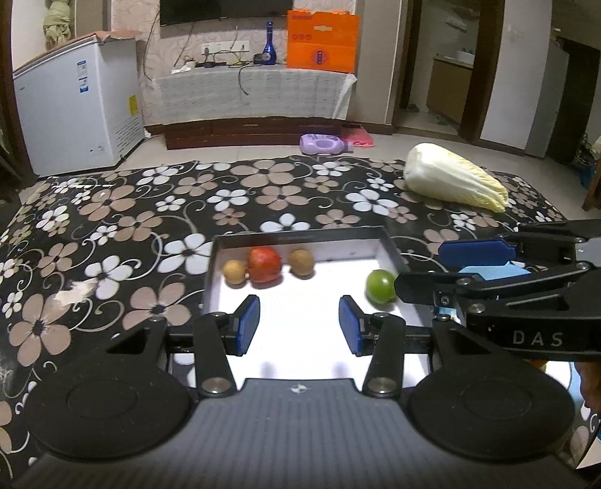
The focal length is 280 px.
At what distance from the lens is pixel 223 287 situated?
26.1 centimetres

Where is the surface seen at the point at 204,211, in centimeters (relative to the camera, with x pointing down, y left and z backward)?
(-3.3, 12.8, -36.2)

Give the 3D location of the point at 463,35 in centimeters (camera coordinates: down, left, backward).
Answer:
(-249.7, -203.3, -236.1)

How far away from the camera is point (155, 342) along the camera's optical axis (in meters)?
0.073

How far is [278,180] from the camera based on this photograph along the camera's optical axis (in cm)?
43.6

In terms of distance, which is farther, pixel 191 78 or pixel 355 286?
pixel 191 78

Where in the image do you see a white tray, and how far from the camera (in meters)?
(391, 248), 0.264 meters

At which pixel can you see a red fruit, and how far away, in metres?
(264,263), 0.253 metres

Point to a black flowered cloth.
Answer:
(150, 211)

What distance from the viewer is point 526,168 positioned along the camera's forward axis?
2.053 meters

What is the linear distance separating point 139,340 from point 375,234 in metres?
0.246

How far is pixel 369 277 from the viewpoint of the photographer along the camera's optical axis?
0.252m

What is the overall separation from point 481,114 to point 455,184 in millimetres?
2470

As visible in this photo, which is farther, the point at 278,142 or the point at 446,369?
the point at 278,142

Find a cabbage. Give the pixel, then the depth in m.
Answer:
(455, 181), 0.378 m

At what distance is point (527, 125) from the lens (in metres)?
2.113

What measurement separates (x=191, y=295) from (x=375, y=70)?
2.099 metres

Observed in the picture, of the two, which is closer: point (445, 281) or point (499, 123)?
point (445, 281)

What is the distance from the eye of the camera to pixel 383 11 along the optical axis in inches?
57.68

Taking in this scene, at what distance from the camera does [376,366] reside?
67mm

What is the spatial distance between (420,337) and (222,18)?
2.108m
